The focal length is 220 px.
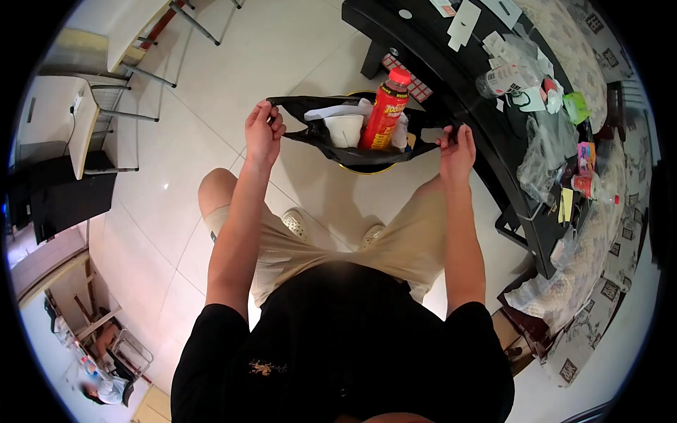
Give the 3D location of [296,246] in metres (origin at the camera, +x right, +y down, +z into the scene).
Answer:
(-0.095, 0.072, 0.529)

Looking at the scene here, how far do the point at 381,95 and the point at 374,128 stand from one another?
0.081m

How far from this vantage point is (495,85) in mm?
295

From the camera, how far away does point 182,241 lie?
3.183ft

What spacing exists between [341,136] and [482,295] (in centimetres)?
46.3

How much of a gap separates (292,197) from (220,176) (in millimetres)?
425

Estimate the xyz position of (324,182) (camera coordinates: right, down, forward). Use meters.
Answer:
(-0.039, -0.143, 0.858)

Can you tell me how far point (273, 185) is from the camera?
2.881 ft

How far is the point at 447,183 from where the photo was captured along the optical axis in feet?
1.300

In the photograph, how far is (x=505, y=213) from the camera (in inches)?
31.70

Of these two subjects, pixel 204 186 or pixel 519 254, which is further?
pixel 519 254

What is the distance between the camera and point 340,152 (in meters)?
0.485

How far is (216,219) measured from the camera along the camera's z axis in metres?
0.455

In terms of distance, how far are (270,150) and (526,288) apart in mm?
1378

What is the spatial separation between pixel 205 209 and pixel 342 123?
0.382 m

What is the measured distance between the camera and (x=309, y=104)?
413 mm

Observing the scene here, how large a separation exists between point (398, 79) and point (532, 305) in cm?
127.8

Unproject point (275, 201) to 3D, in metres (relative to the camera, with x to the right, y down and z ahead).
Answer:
(-0.250, -0.070, 0.893)

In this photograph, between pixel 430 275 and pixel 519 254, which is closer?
pixel 430 275

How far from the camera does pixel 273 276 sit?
0.495 metres
